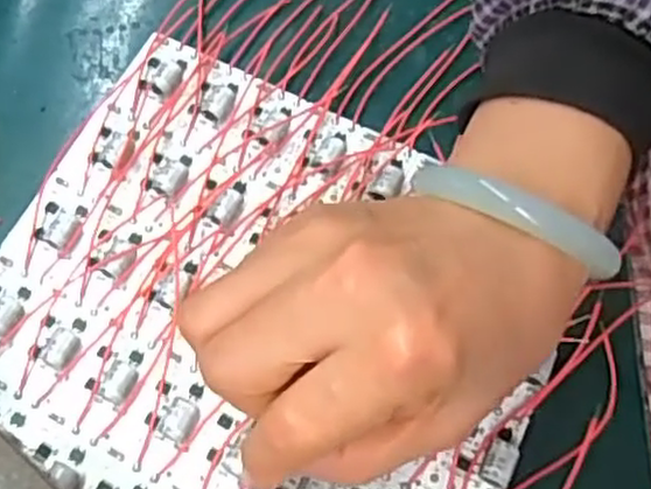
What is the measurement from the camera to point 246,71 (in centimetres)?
33.8

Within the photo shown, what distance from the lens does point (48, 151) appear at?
0.316 m

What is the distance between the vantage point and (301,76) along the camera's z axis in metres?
0.339

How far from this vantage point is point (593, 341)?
0.302 metres

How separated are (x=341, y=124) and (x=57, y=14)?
0.461 ft

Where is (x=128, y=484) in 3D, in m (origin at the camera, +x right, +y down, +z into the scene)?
(-0.068, 0.083, 0.269)

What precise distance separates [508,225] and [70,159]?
175 millimetres

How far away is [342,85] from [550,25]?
90 millimetres

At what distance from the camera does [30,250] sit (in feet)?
0.977

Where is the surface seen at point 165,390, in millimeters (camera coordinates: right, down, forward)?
(-59, 53, 282)

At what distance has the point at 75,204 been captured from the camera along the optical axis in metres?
0.308

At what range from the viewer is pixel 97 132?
0.319 m

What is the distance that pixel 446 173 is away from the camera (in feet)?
0.853

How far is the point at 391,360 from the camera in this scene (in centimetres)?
20.7

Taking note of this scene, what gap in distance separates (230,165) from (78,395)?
0.356 ft

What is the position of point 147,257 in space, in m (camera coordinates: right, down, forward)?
(-0.069, 0.005, 0.298)
